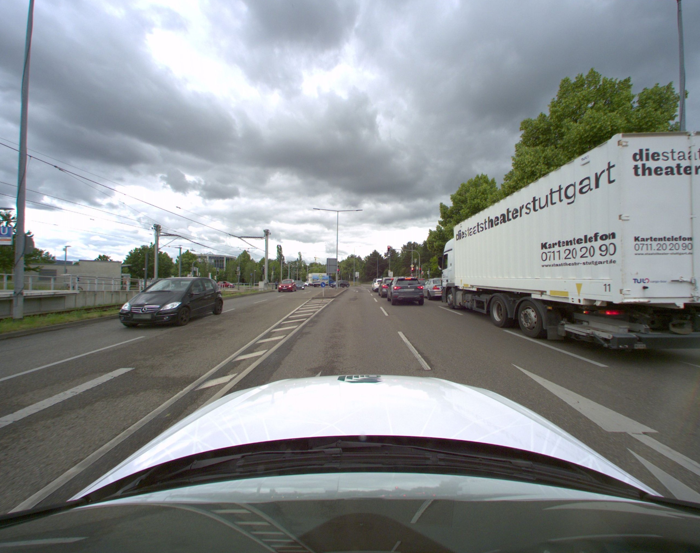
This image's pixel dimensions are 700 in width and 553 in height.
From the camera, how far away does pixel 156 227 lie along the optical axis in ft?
112

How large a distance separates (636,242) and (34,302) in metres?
22.8

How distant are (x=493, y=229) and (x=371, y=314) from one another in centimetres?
541

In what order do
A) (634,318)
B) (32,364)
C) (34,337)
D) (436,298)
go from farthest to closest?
1. (436,298)
2. (34,337)
3. (32,364)
4. (634,318)

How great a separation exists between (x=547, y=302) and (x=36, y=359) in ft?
35.0

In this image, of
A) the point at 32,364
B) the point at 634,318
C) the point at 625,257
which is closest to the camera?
the point at 625,257

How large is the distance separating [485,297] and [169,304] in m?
10.6

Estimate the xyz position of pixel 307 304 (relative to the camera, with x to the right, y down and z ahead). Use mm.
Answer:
(-2432, 1594, 15301)

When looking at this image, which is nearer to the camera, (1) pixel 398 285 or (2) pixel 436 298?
(1) pixel 398 285

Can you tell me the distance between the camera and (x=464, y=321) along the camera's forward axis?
28.3 ft

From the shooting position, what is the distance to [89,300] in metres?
16.7

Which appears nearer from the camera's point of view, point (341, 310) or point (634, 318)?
point (634, 318)

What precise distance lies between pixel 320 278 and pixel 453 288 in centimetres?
5306

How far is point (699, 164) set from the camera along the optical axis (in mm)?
3986

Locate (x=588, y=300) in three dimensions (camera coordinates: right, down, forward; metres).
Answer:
(4.30, 0.42, 4.68)

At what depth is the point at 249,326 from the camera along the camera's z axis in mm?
8329

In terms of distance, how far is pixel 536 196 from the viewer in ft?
19.5

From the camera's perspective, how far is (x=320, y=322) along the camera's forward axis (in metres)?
9.08

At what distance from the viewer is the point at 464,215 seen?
91.6 ft

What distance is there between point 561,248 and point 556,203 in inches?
37.1

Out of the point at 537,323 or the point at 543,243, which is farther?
the point at 537,323

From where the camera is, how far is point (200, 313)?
10.00 metres

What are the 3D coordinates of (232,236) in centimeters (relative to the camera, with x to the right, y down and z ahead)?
(-1463, -491, 3323)
